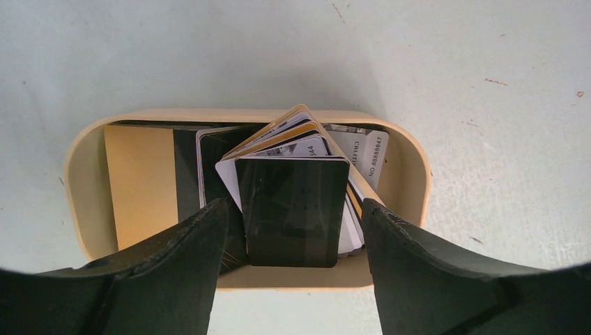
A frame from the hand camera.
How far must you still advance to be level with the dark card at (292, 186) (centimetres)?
It's 0.8 cm.
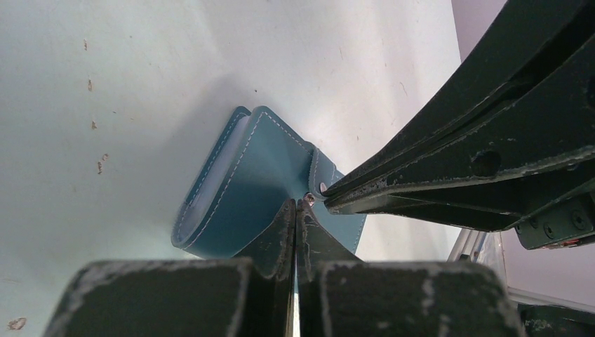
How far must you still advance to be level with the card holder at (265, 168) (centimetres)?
It's 0.8 cm.
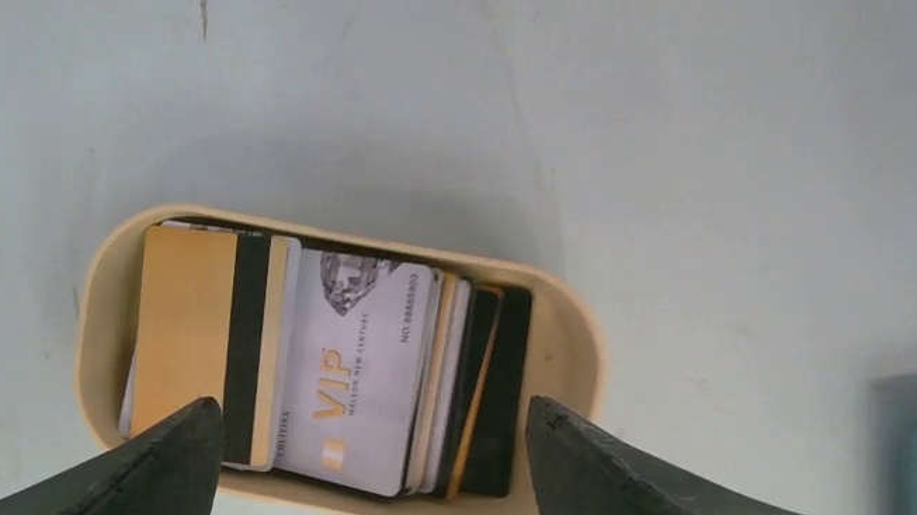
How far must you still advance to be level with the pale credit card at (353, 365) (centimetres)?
It's 5.4 cm.
